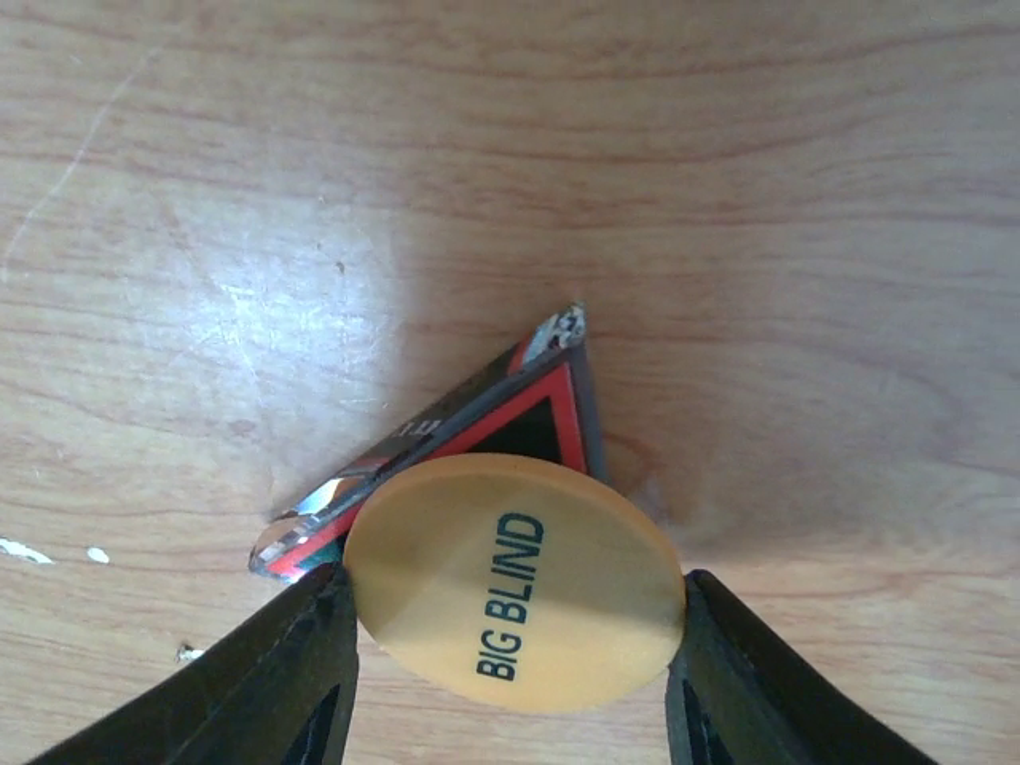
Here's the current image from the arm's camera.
Prompt: Can you estimate how wide the yellow disc actually is? Tell me briefly.
Response: Best guess: 4.6 cm.

